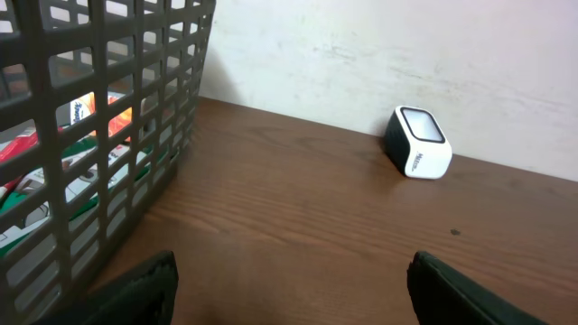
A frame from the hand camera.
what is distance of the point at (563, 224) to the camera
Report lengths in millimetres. 494
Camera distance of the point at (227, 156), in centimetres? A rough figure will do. 44
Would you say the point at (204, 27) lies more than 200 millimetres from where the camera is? Yes
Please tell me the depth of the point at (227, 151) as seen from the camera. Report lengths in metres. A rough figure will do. 0.45
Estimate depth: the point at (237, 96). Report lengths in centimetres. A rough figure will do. 58
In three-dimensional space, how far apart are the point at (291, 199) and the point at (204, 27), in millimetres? 225
